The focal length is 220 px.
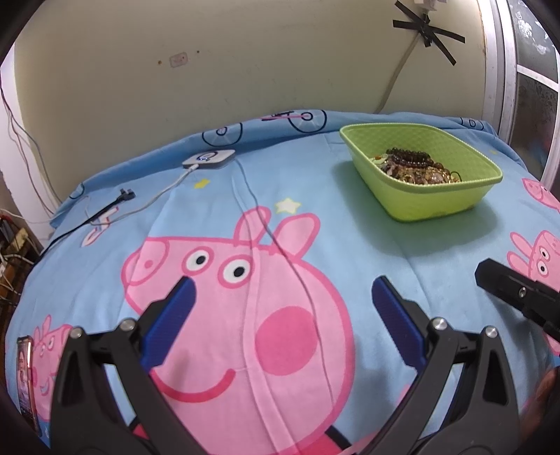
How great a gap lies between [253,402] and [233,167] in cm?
31.2

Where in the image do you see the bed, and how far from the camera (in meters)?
[350,245], 0.177 meters

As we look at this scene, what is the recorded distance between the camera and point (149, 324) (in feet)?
0.218

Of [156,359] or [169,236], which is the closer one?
[156,359]

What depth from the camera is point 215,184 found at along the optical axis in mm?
297

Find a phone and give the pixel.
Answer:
(26, 378)

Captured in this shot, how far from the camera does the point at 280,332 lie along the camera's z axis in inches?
5.17

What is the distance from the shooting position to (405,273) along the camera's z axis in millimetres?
147

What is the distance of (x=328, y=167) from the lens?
287 millimetres

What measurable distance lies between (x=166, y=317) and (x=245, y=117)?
1.240ft

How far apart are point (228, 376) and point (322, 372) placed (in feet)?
0.198

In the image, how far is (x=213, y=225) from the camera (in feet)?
0.743

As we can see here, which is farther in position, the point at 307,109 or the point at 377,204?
the point at 307,109

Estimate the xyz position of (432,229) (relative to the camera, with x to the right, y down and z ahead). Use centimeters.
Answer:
(14.5, 0.7, 17.3)

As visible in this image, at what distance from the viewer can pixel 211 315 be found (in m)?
0.147

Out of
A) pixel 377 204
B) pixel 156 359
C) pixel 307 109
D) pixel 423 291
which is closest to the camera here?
pixel 156 359

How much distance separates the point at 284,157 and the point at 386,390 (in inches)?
12.43

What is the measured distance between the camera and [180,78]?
29.8 centimetres

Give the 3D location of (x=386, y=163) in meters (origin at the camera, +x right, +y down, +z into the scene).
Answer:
(0.126, -0.071, 0.234)
